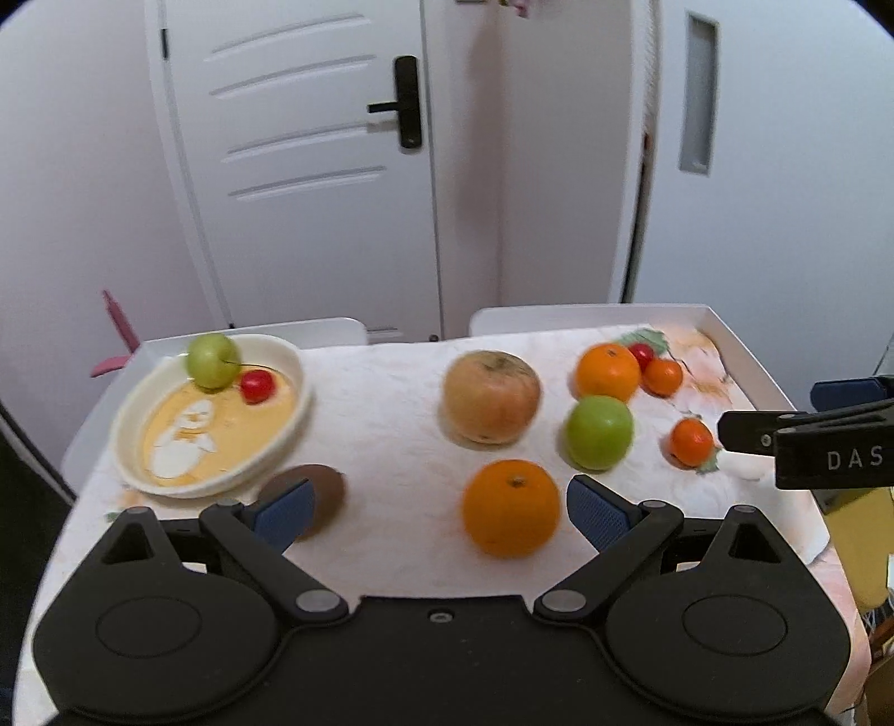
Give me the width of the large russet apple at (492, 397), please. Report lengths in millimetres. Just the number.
71
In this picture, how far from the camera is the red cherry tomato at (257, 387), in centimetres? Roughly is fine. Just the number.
35
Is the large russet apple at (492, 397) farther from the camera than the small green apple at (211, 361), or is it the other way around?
small green apple
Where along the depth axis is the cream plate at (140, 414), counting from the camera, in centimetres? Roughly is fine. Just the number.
34
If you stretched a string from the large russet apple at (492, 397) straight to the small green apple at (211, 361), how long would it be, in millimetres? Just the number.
265
